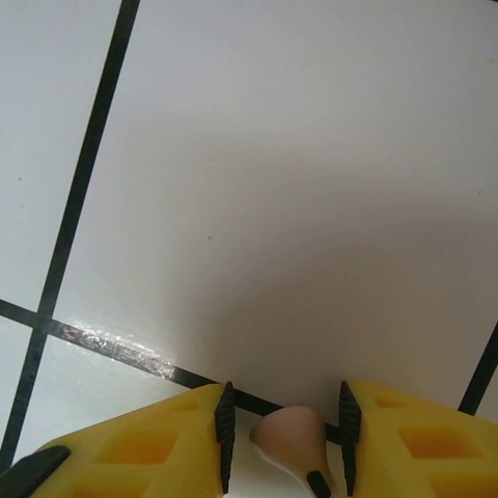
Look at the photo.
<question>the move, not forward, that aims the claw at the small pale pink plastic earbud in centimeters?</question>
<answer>Right: 0.1 cm, down: 0.3 cm</answer>
